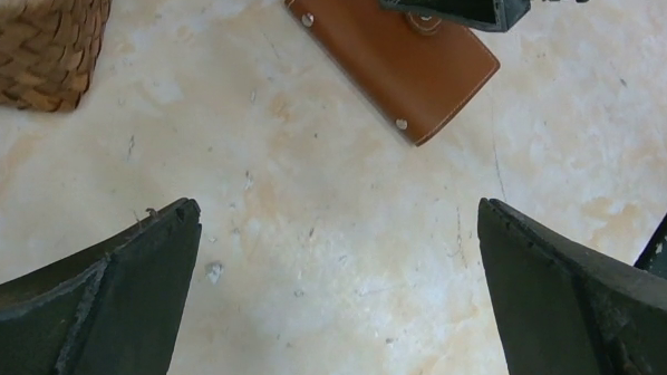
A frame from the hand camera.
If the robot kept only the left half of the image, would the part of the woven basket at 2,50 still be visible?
yes
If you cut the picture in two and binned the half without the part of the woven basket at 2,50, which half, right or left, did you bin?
right
